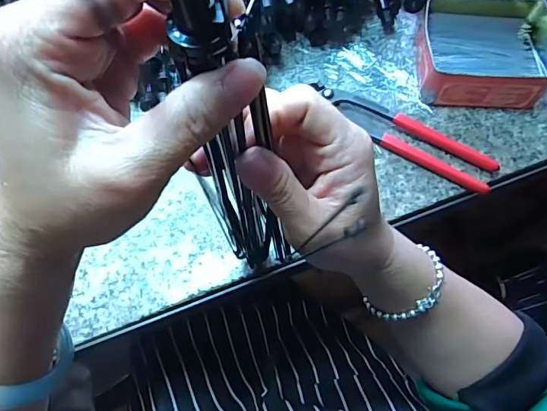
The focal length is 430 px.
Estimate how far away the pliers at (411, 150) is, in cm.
41.8
